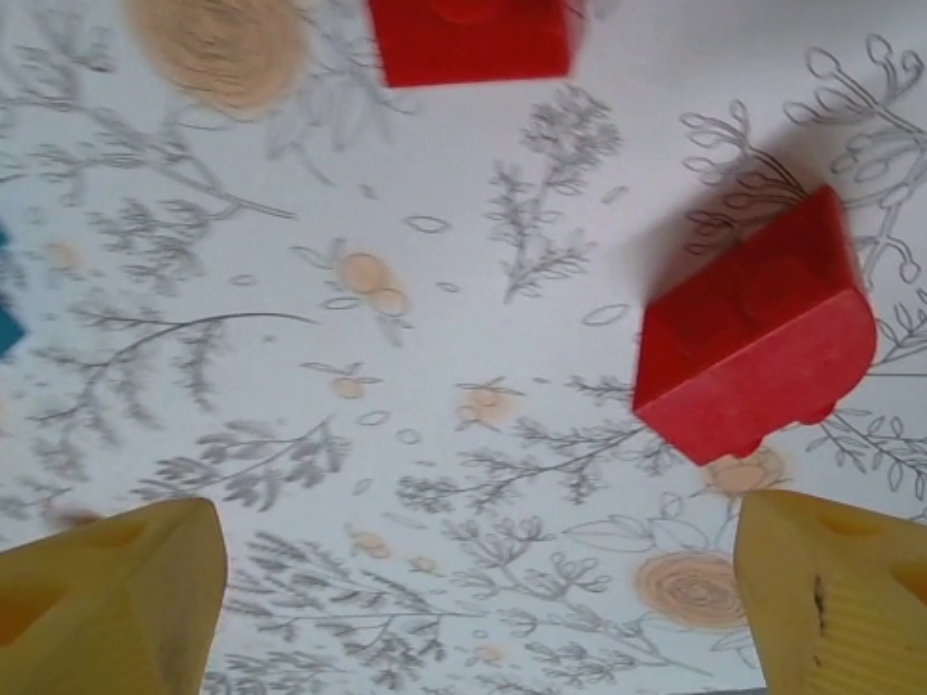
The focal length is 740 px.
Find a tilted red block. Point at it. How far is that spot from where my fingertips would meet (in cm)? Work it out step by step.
Where the fingertips would meet: pixel (480, 528), depth ≈ 9.3 cm
Tilted red block: pixel (751, 331), depth ≈ 12.7 cm
Forward = object depth - fingertip depth = 12.7 - 9.3 = 3.4 cm
Right of the fingertips ≈ 4.7 cm
Down from the fingertips ≈ -2.1 cm
Total distance = √(forward² + right² + down²) = √(3.4² + 4.7² + (-2.1)²) = 6.2 cm
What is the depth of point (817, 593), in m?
0.07
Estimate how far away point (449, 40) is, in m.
0.12
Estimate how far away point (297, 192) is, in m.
0.17
